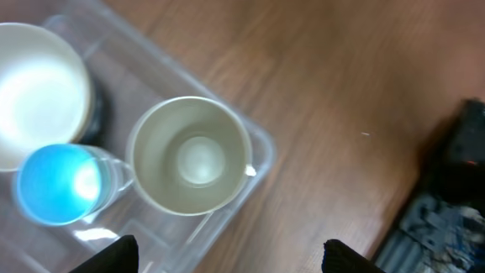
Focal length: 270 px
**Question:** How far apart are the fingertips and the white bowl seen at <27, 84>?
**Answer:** About 382 mm

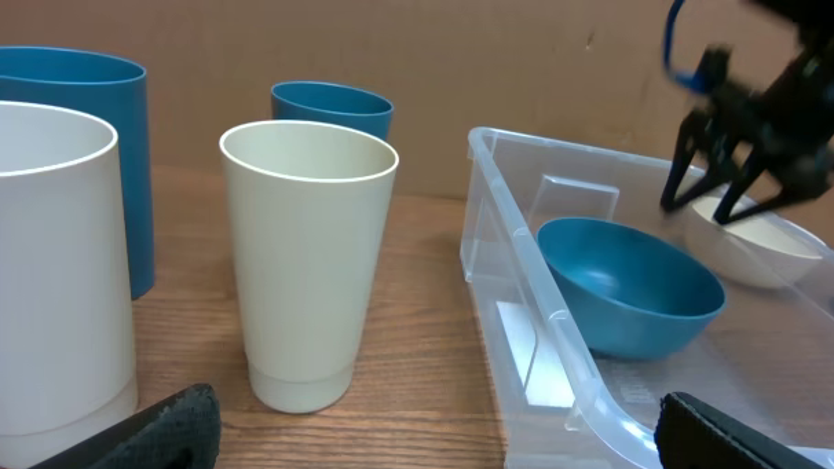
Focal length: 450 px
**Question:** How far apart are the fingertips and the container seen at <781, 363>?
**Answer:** About 392 mm

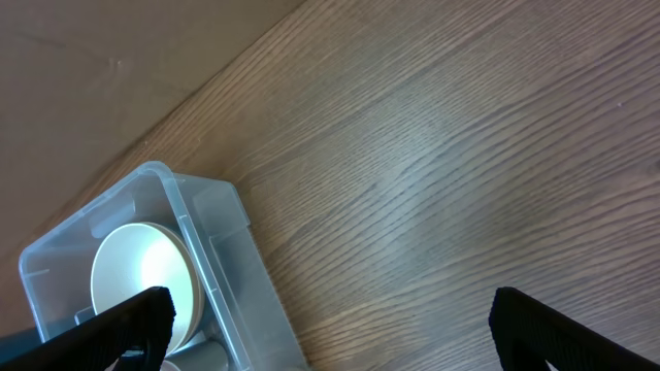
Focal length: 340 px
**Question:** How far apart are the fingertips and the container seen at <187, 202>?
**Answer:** About 292 mm

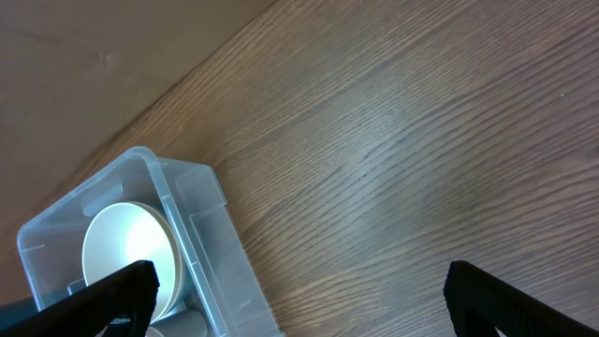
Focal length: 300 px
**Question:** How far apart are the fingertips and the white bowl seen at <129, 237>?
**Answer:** About 428 mm

